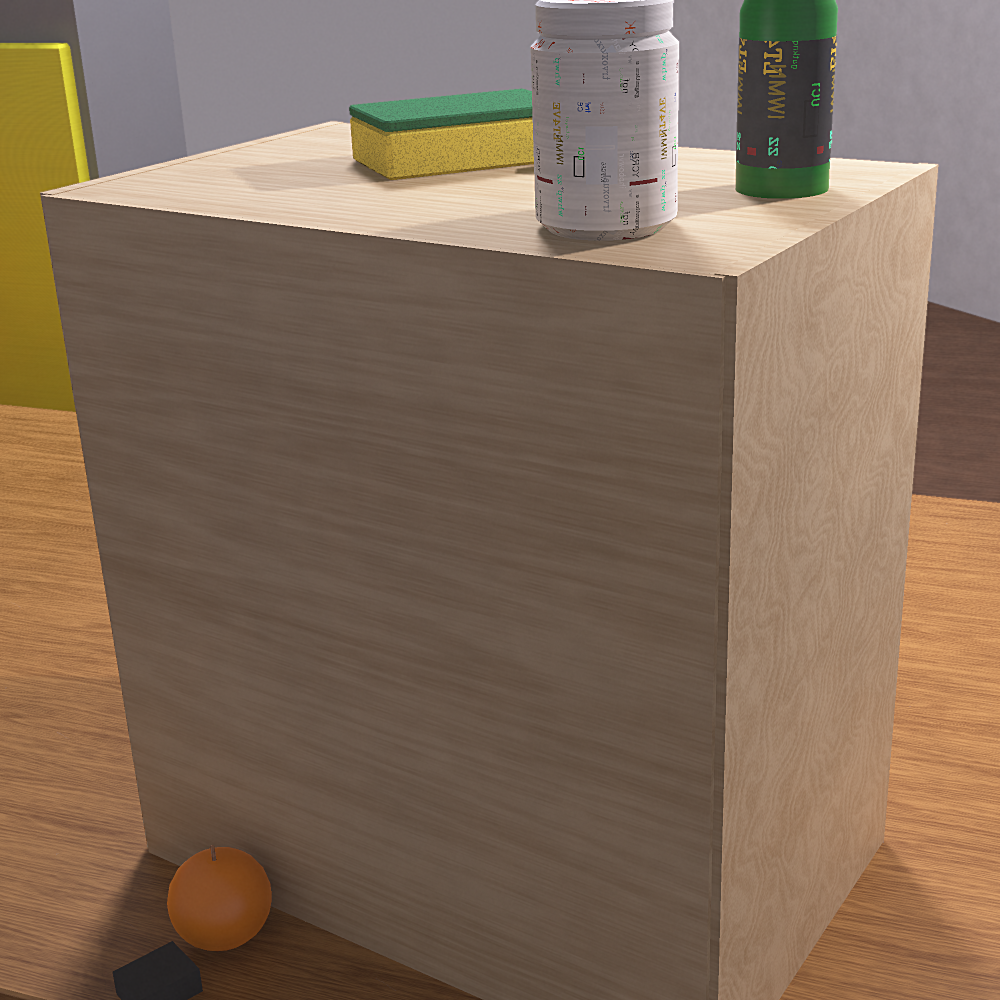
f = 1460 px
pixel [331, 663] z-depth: 0.817 m
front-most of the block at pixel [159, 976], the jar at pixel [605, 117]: The jar
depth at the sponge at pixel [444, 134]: 0.813 m
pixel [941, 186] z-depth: 4.881 m
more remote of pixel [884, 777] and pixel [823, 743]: Pixel [884, 777]
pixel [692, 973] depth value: 0.747 m
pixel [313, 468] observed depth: 0.769 m
